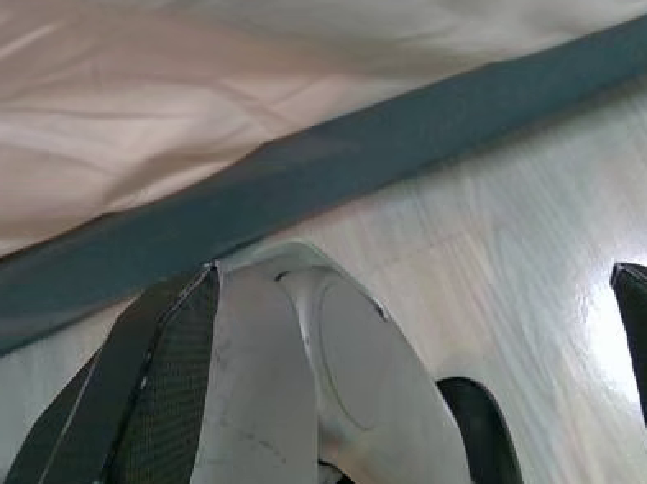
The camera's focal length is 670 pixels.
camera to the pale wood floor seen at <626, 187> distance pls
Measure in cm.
54.3 centimetres
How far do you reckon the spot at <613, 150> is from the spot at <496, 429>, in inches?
9.9 inches
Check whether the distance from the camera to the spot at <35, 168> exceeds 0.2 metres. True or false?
true
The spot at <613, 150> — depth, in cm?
54.9 centimetres
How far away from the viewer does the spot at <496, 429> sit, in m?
0.528 metres
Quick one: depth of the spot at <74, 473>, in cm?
7.2 centimetres
